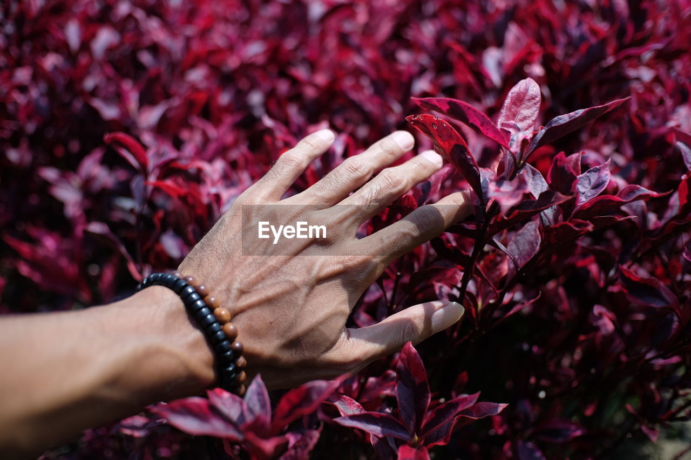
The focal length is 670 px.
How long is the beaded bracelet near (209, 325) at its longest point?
0.070 m end to end.
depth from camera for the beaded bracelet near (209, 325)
It's about 0.334 m away.
